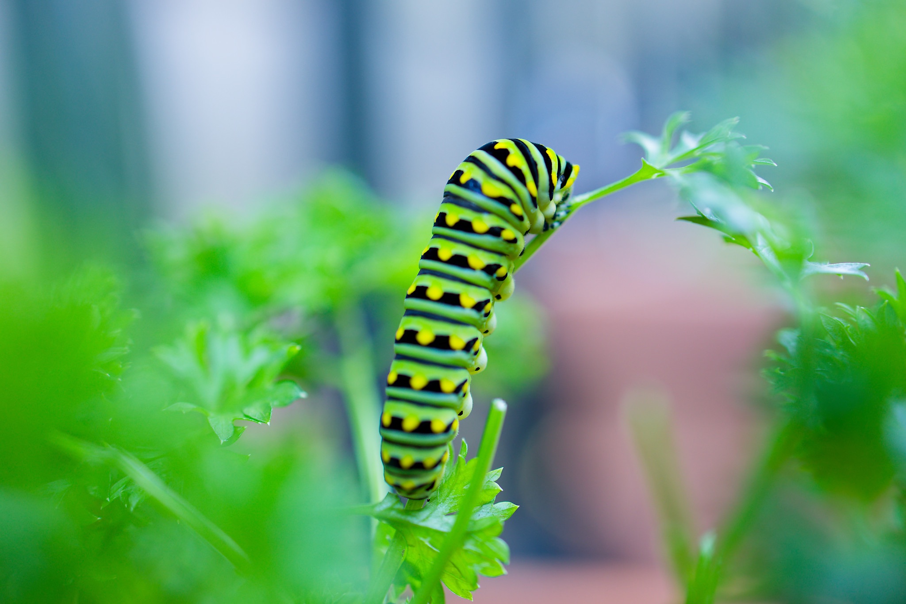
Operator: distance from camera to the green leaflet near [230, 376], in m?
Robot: 0.088 m
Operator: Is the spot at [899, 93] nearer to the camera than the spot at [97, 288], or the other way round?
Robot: the spot at [97, 288]
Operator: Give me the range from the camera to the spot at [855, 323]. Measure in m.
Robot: 0.075 m
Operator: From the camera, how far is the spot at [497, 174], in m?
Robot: 0.084 m
